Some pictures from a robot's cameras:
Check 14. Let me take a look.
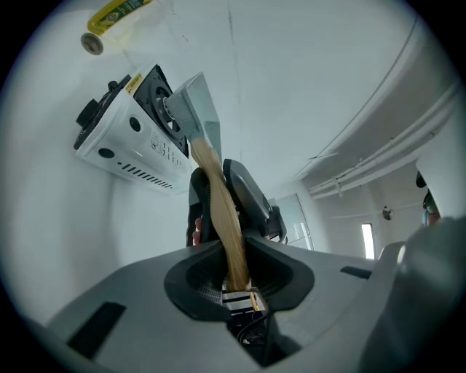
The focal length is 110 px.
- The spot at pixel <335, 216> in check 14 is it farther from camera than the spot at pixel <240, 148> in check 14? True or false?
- true
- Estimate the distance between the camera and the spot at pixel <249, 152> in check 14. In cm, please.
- 83.8 cm
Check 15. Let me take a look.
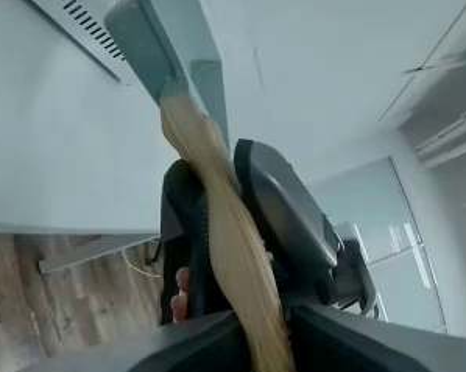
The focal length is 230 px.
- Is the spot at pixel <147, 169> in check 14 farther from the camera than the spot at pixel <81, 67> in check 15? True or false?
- false
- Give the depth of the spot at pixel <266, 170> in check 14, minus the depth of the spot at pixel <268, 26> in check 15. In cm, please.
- 56.4 cm
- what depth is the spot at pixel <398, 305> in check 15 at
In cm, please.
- 209.0 cm
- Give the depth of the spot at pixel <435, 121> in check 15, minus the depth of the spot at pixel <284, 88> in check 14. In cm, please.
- 190.9 cm
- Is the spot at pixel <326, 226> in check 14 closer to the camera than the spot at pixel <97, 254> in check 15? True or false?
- false
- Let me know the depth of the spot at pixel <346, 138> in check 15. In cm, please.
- 224.5 cm
